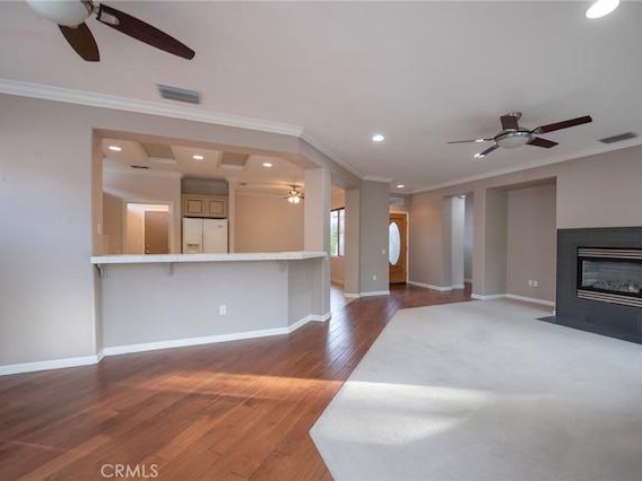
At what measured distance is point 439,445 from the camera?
179 cm

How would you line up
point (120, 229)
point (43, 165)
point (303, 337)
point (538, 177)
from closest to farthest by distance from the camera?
1. point (43, 165)
2. point (303, 337)
3. point (538, 177)
4. point (120, 229)

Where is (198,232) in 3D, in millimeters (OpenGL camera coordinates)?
(-2727, 187, -6725)

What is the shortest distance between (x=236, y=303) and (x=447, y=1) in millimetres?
3532

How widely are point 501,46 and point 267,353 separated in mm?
3479

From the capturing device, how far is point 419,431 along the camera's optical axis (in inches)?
76.0

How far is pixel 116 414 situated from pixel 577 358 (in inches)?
170

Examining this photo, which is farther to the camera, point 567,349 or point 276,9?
point 567,349

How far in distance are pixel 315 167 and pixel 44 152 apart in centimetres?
304

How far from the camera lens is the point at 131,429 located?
2011 millimetres

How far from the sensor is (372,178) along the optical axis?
21.7 ft

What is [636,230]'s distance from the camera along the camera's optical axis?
3.86 m

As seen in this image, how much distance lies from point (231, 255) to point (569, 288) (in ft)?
17.1

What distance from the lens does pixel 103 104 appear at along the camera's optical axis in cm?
306

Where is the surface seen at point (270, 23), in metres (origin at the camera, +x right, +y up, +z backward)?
(-0.32, 1.41, -1.93)

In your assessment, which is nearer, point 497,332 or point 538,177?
point 497,332

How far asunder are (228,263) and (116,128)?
184 centimetres

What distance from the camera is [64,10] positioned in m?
1.56

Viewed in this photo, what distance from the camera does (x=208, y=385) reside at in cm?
261

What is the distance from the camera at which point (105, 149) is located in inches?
189

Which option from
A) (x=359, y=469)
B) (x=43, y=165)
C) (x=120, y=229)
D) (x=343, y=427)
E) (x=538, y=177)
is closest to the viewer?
(x=359, y=469)

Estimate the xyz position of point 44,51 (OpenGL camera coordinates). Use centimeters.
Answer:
(-210, 144, -234)

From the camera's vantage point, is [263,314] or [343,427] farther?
[263,314]
